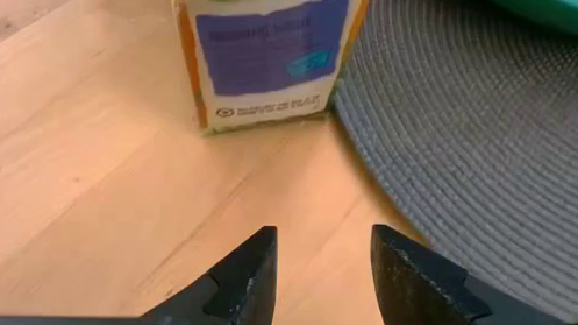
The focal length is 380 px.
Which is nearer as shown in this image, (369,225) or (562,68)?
(369,225)

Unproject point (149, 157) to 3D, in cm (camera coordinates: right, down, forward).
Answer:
(-6.7, -0.2, 17.9)

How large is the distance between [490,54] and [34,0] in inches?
10.32

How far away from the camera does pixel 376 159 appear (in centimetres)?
18.8

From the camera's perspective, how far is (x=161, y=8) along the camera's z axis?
21.7 centimetres

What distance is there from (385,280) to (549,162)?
0.531ft

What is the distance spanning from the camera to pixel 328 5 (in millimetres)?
126

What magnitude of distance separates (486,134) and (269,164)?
0.118m

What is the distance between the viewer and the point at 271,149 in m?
0.190

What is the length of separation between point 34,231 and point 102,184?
0.109 feet

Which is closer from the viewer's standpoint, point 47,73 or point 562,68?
point 47,73

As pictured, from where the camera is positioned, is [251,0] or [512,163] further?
[512,163]

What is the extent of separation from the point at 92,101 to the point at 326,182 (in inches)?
4.84

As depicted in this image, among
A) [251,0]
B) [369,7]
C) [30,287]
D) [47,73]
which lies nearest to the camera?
[251,0]

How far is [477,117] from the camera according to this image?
20.6 cm

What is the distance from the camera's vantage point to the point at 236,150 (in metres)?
0.187

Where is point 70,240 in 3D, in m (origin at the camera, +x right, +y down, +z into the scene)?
(-0.094, 0.034, 0.159)

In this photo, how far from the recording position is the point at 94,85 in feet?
0.626

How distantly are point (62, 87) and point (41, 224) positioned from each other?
7.0 cm

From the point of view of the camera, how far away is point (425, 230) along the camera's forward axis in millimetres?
176

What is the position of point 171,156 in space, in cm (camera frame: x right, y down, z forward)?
(-5.7, -0.3, 18.1)

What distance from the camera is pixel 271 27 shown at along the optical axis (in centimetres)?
13.0

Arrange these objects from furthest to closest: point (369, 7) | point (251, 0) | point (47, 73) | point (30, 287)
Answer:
point (369, 7)
point (47, 73)
point (30, 287)
point (251, 0)
